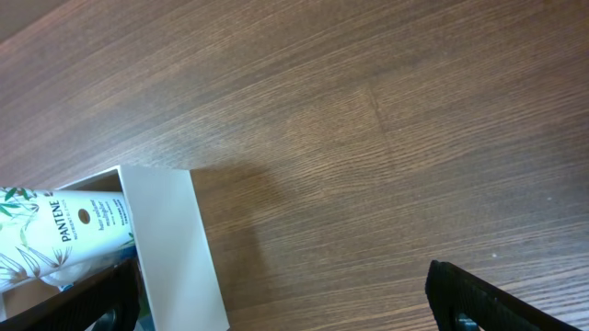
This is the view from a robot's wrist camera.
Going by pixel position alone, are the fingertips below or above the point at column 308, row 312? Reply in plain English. In the photo, the fingertips are above the point at column 308, row 312.
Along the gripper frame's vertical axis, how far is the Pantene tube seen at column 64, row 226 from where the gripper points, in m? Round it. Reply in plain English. The up/down offset of the Pantene tube seen at column 64, row 226 from the tool axis, in gripper coordinates, is 0.05 m down.
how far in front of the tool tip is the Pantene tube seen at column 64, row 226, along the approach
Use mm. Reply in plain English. Only counting the approach direction, the Pantene tube seen at column 64, row 226 is forward of the fingertip plane by 95 mm.
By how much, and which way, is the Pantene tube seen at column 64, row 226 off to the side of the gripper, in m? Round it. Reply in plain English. With respect to the gripper tips, the lateral displacement of the Pantene tube seen at column 64, row 226 is 0.16 m to the left.
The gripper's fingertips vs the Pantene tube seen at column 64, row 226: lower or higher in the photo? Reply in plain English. The gripper's fingertips are lower in the photo.
